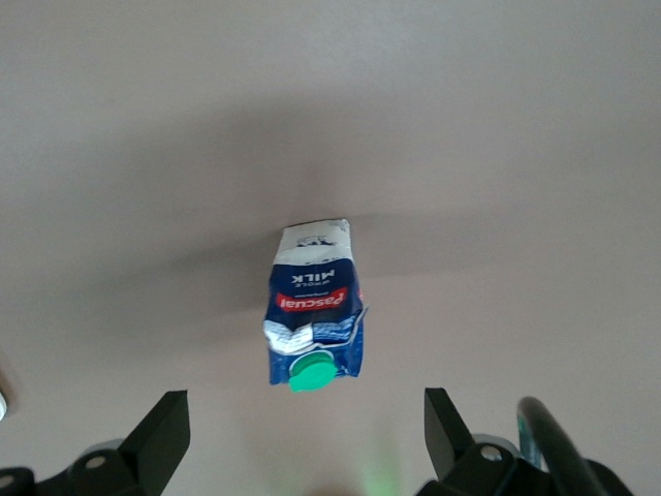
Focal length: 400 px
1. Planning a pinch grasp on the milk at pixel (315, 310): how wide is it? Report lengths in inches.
3 in
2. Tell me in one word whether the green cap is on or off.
On
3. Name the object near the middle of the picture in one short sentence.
It is a carton of milk.
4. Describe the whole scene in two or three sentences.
A small blue and white milk carton with a red label and a green cap sits on a plain, pale grey surface. Black gripper parts reach in from the bottom left and bottom right, and a small piece of something white shows at the left edge. Soft shadows spread across the surface around the carton.
